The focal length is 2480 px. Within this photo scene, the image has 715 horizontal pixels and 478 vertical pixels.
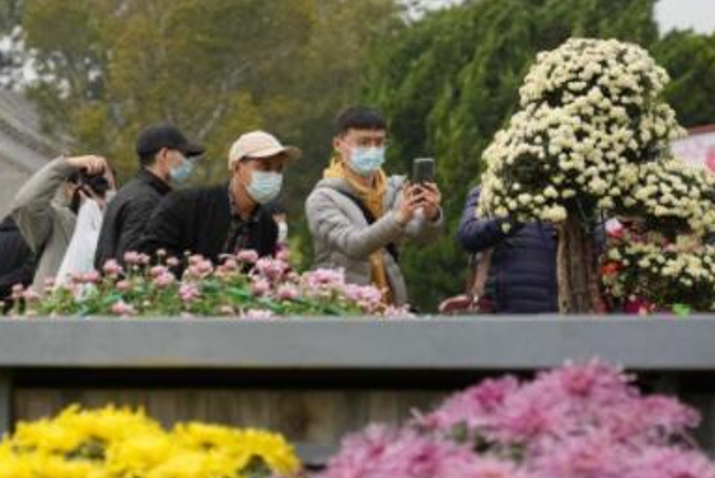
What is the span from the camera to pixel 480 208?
10.1 metres

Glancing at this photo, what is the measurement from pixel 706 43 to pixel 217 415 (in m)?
41.9

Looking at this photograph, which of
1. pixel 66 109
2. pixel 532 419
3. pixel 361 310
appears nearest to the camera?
pixel 532 419

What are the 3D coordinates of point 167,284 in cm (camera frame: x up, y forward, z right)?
(-18, 969, -75)

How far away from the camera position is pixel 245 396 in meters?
6.98

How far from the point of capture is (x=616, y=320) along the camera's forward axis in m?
6.36

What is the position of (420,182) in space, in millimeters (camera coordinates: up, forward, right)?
(233, 10179, 260)

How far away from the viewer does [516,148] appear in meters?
9.60

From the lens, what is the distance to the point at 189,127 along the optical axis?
57.6 metres

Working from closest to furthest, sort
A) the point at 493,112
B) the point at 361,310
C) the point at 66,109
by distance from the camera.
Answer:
1. the point at 361,310
2. the point at 493,112
3. the point at 66,109

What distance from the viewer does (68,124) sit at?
198ft

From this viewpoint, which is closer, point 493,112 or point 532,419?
point 532,419

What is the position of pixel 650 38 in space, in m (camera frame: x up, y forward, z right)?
(4.18, 51.88, 6.10)

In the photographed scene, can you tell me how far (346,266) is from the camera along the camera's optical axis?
1074 centimetres

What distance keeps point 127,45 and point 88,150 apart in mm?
2654

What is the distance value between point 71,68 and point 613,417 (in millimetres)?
56497

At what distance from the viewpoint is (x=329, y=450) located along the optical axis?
6.77m

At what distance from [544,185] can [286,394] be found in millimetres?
2902

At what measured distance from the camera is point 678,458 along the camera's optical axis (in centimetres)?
580

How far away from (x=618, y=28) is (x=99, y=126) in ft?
41.3

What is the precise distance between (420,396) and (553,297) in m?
3.85

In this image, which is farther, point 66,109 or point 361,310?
point 66,109
